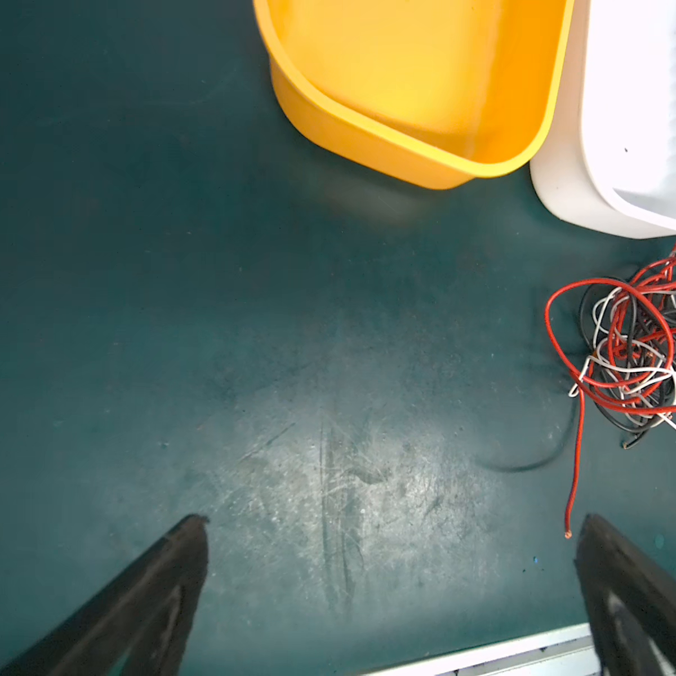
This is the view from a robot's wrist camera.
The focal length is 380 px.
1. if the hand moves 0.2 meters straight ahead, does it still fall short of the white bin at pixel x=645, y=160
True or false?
True
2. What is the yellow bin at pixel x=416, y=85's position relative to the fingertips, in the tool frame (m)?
Move 0.022 meters right, 0.109 meters up and 0.236 meters forward.
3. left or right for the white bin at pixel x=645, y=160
Should be right.
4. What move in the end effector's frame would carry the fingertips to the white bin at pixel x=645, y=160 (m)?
Measured from the fingertips in the gripper frame, the white bin at pixel x=645, y=160 lies 0.225 meters right, 0.061 meters up and 0.287 meters forward.
